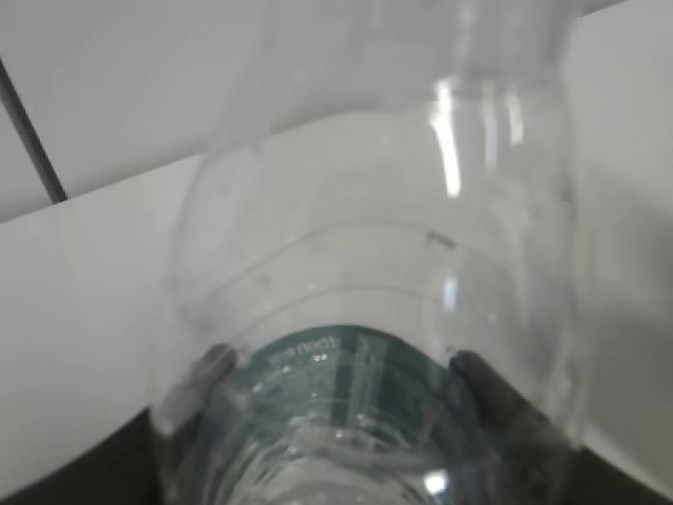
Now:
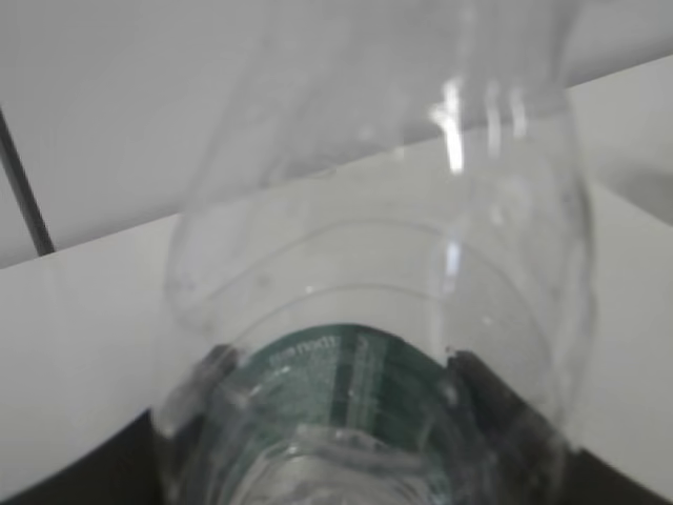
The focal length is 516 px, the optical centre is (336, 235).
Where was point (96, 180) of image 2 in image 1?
[100, 127]
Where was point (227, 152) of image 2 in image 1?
[227, 94]
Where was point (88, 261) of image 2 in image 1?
[99, 206]
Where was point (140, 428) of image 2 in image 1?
on the gripper
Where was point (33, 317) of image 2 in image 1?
[51, 260]
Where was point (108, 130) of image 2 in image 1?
[108, 78]
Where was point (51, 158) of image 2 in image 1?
[54, 107]
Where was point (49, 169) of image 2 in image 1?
[54, 119]
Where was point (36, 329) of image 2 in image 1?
[55, 272]
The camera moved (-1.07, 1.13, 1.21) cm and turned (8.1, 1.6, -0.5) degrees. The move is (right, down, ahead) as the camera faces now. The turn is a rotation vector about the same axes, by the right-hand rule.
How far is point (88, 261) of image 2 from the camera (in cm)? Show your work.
In image 1: (99, 206)
Lens distortion: small
With the camera's turn undone = (99, 206) rotated by (-8.1, -1.6, 0.5) degrees = (81, 277)
Parallax in y = 277 - 261 = 16 px
Pixels from centre = 277 - 235 = 42 px
Depth = (focal length * move down - pixels from centre * move ahead) / parallax = (516 * 1.13 - 42 * 1.21) / 16 = (583.08 - 50.82) / 16 = 532.26 / 16 = 33.3 cm
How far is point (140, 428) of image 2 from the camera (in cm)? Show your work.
In image 1: it moves with the camera, so can't triangulate
Depth by eye: about 8.2 cm
